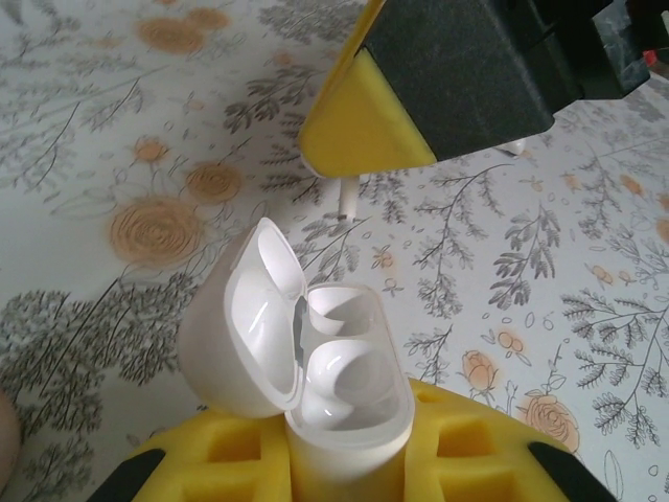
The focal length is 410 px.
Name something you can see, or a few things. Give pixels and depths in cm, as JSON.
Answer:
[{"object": "case", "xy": [332, 403], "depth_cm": 7.0}]

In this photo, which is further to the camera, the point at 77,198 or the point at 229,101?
the point at 229,101

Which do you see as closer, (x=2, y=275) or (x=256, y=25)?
(x=2, y=275)

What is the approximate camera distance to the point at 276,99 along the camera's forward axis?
27.0 cm

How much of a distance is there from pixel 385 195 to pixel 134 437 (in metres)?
0.174

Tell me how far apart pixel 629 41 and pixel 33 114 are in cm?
25.4

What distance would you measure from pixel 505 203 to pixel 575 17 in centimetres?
17.9

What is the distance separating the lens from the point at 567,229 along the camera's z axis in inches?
10.71

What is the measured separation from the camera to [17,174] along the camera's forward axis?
184 millimetres

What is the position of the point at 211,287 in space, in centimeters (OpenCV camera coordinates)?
(-2.0, 0.6, 6.4)

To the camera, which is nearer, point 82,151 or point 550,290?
point 82,151

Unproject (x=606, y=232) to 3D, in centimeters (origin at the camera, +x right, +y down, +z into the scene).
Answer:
(18.8, -1.3, 28.2)

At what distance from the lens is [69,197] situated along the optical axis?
0.185 metres

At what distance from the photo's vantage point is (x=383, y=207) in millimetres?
236

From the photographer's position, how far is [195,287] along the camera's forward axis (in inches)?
6.90

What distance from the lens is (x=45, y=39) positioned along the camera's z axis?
0.800 feet

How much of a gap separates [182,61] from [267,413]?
0.272 m

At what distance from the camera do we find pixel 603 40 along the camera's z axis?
0.329 feet
